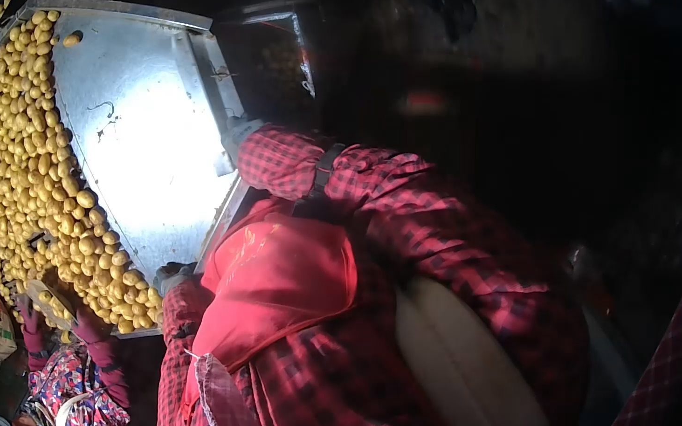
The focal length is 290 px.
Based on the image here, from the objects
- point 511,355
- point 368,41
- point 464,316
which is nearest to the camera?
point 511,355

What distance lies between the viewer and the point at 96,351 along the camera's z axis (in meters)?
0.555

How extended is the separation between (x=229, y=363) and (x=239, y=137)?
370mm

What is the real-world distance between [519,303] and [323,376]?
0.369 ft

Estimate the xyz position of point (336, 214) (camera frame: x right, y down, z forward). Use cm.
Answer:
(-0.5, 0.1, 36.4)

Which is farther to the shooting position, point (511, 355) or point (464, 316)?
point (464, 316)

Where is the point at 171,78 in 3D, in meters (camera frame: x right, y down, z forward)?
(-0.322, -0.264, 0.444)

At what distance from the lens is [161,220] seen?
1.881 feet

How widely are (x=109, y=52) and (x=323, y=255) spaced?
610mm

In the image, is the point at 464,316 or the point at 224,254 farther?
the point at 224,254

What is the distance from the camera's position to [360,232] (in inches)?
12.26

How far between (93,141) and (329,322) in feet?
2.148

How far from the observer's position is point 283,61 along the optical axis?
91.4 cm

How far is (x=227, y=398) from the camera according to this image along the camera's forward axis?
128 mm

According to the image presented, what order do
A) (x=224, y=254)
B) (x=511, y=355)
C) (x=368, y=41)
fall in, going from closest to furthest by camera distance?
(x=511, y=355)
(x=224, y=254)
(x=368, y=41)

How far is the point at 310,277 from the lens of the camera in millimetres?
222

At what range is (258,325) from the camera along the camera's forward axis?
0.187m

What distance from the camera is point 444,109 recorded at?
1.229 meters

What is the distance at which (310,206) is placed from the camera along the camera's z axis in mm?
395

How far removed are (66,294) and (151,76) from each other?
71.3 cm

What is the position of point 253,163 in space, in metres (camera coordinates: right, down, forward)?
(-0.129, -0.074, 0.408)

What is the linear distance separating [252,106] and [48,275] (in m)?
0.948

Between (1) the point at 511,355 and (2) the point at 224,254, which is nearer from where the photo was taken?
(1) the point at 511,355
